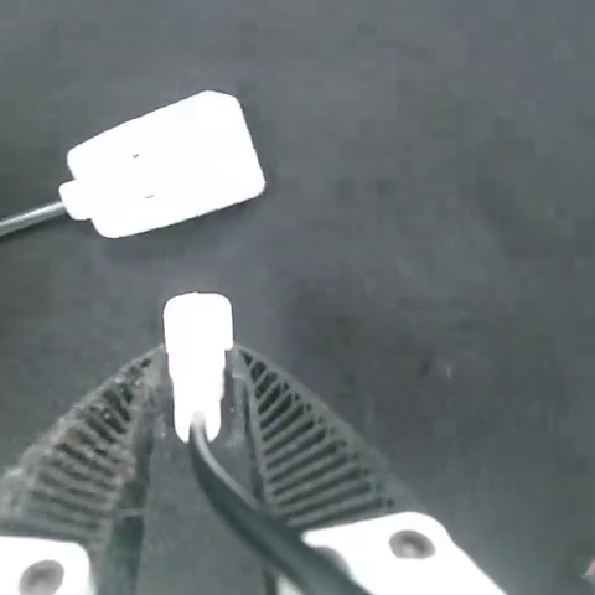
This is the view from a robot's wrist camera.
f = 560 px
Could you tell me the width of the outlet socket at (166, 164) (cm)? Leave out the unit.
3.3
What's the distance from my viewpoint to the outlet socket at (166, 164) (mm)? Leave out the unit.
166
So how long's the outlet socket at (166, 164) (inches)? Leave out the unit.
2.4
